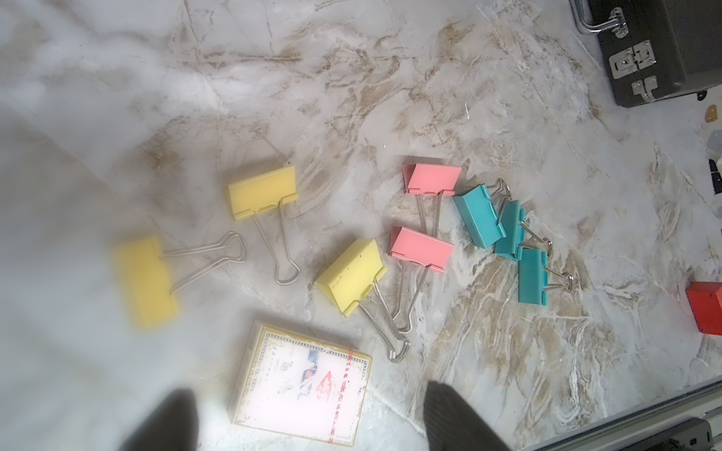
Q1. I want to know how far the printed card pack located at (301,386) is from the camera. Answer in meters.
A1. 0.231 m

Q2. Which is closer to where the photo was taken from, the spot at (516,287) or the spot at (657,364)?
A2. The spot at (516,287)

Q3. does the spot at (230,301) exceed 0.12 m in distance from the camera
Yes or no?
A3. Yes

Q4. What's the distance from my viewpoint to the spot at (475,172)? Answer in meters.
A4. 0.357 m

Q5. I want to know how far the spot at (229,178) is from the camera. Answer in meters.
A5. 0.235 m

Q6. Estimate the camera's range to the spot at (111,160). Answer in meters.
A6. 0.197 m

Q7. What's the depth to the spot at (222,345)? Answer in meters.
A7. 0.224 m

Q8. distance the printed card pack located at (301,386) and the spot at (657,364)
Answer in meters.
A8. 0.468 m

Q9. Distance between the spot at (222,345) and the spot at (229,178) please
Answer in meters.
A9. 0.108 m

